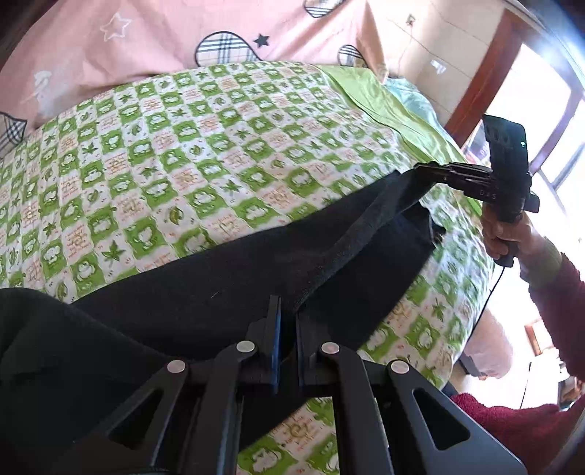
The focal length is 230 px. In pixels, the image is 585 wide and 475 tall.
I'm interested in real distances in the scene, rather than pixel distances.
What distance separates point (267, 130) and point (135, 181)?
0.730 ft

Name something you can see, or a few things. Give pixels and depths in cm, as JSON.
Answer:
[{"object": "checked green bedspread", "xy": [190, 154], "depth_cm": 28.1}]

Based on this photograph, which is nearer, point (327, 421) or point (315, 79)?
point (327, 421)

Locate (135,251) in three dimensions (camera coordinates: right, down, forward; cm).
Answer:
(-15.3, 0.6, 19.0)

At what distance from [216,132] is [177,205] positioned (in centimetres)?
16.1

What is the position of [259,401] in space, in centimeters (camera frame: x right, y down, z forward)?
(-2.3, 12.5, 14.9)

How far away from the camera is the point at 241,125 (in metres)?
0.33

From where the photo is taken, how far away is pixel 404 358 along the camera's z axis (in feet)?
0.64

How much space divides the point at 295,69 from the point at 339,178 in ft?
1.24

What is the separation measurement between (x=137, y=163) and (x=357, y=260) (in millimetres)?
311

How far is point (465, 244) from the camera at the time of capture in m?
0.29

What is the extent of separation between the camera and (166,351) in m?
0.15

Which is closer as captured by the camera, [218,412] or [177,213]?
[218,412]

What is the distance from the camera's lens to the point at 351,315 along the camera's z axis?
0.21 meters

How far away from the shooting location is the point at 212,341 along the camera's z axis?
16.2 centimetres

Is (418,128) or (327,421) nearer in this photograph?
(327,421)

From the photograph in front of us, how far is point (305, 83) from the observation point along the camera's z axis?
43.3 centimetres

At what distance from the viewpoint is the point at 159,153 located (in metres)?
0.26
